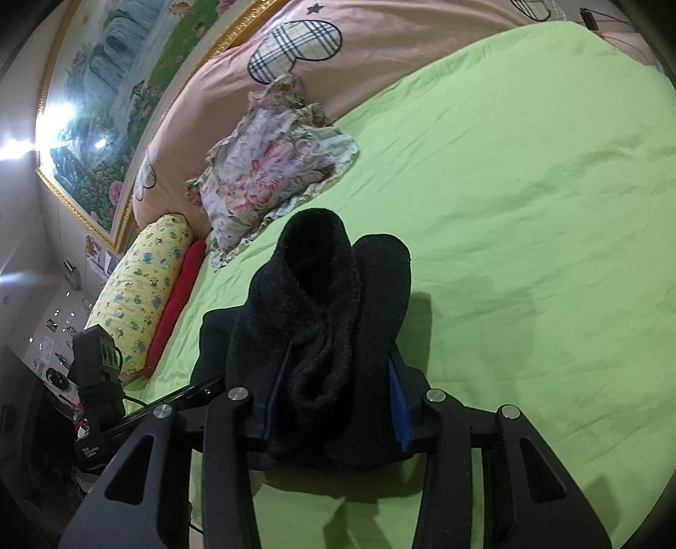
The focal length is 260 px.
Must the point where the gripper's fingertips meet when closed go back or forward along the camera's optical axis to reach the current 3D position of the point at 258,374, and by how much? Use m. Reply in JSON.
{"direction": "back", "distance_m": 0.040}

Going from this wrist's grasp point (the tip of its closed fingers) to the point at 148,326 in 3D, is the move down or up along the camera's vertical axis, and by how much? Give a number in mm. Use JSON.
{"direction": "down", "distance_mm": 97}

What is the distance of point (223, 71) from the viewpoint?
0.413m

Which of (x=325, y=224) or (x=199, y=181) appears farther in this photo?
(x=199, y=181)

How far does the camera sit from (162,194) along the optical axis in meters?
0.654

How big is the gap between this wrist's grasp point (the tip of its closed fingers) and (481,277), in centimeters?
9.7

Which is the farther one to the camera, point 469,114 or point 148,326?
point 148,326

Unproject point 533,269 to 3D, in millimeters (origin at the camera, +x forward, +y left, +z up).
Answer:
(118, -114, 5)

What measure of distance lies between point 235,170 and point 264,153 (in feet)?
0.274

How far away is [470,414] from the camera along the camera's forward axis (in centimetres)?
7.0

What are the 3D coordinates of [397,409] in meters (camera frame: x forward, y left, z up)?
(0.077, -0.021, -0.044)

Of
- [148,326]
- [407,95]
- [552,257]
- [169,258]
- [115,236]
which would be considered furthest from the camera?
[115,236]

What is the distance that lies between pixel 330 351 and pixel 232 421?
5.2 centimetres

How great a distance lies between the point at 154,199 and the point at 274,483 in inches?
33.62

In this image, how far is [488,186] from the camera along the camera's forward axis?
0.181 metres

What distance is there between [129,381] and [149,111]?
946mm

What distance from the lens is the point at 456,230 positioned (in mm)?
181

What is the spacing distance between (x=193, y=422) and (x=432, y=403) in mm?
78

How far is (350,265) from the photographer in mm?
119

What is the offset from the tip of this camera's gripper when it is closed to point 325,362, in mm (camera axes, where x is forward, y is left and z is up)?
(-28, 5, 3)

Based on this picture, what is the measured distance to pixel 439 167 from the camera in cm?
24.3

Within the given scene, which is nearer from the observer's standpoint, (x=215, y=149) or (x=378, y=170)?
(x=378, y=170)

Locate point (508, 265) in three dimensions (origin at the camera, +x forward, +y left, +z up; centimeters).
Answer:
(13.3, -10.5, 0.7)

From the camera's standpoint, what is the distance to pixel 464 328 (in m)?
0.133

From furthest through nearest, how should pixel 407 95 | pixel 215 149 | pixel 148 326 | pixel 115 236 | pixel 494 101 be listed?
pixel 115 236 → pixel 148 326 → pixel 215 149 → pixel 407 95 → pixel 494 101

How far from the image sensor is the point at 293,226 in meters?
0.123

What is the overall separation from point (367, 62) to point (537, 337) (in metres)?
0.540
